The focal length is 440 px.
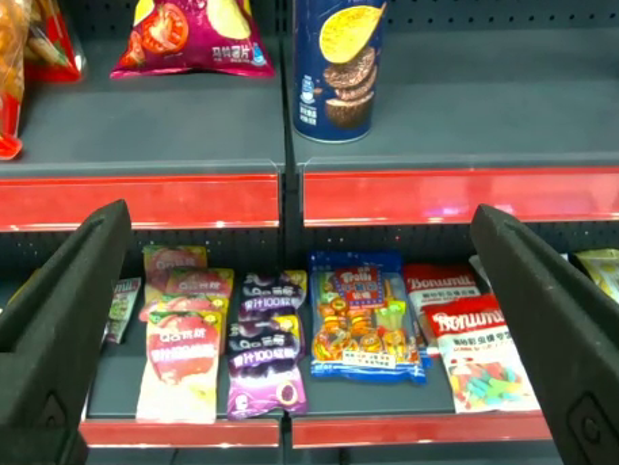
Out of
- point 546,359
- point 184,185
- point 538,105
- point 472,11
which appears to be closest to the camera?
point 546,359

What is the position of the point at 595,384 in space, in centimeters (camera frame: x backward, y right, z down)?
(-8.2, 5.0, 2.7)

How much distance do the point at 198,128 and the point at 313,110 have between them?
0.327ft

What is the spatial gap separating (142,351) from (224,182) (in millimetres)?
455

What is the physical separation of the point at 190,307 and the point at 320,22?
0.506 metres

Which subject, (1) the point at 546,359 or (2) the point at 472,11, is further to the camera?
(2) the point at 472,11

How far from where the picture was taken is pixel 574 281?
0.097 m

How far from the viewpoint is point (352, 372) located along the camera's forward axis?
632mm

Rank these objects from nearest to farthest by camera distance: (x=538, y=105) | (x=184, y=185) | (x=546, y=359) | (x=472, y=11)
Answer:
(x=546, y=359) < (x=184, y=185) < (x=538, y=105) < (x=472, y=11)

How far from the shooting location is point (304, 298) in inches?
28.56

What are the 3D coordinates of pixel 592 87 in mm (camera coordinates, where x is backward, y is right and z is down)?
(-443, 266, -137)

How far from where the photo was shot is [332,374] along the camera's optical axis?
63.7 centimetres

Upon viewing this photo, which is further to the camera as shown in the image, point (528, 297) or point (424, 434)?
point (424, 434)

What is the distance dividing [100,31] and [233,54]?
0.704ft

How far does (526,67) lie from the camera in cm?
48.1

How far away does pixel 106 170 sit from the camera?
0.314 metres

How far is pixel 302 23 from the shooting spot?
0.311 m

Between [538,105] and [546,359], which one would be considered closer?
[546,359]

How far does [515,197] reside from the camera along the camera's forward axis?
0.337 metres

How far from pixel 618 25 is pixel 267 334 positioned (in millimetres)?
618

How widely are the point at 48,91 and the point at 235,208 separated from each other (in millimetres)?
265

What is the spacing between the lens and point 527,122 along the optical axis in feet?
1.253

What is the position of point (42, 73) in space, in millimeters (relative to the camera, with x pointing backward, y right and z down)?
(-438, -280, -166)
